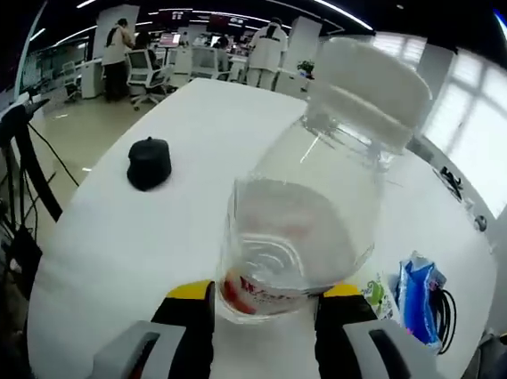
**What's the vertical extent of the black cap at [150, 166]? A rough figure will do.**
34 mm

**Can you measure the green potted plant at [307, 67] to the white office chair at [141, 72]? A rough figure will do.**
2807 mm

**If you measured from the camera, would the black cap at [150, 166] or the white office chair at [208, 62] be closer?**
the black cap

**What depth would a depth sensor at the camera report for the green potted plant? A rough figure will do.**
2833 mm

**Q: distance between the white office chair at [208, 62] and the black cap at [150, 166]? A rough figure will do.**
2483 mm

